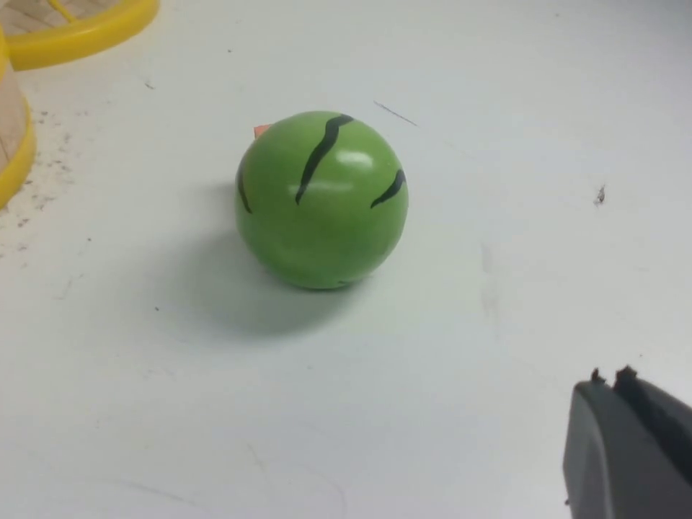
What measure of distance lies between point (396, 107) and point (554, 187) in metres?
0.11

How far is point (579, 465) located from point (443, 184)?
0.874ft

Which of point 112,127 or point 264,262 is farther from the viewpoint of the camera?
point 112,127

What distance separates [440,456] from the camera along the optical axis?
0.756 ft

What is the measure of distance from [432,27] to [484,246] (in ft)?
0.81

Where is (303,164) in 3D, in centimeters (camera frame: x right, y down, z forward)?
(-1.6, -3.5, 24.2)

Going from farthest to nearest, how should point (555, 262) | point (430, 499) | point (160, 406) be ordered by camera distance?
point (555, 262), point (160, 406), point (430, 499)

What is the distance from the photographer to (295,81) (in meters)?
0.43

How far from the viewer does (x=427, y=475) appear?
0.23 meters

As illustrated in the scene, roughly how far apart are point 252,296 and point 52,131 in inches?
7.26

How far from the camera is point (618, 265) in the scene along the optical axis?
0.30 m

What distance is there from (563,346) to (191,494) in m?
0.16

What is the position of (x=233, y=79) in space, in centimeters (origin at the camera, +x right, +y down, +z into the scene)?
(-7.3, -11.7, 43.1)

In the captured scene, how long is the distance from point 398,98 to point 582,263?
0.559ft

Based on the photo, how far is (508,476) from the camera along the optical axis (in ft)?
0.74

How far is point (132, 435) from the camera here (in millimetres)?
236

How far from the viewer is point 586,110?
0.41m

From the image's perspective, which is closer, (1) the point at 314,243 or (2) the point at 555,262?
(1) the point at 314,243

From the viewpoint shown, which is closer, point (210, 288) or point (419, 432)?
point (419, 432)

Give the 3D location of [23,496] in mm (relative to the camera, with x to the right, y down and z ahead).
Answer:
(-107, 79, 219)

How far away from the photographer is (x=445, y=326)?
27.5 cm

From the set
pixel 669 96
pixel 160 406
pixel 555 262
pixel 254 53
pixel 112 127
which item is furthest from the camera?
pixel 254 53

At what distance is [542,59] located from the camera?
0.46 m
